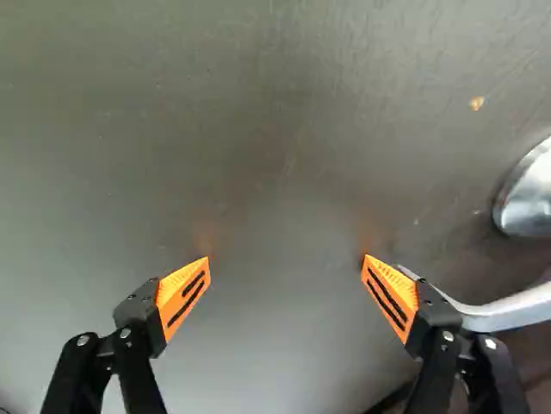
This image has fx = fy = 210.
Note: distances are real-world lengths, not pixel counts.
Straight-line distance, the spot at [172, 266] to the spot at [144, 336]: 6.2 cm.
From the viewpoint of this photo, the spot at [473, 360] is 9.8 cm away.
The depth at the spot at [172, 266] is 16.1 cm.
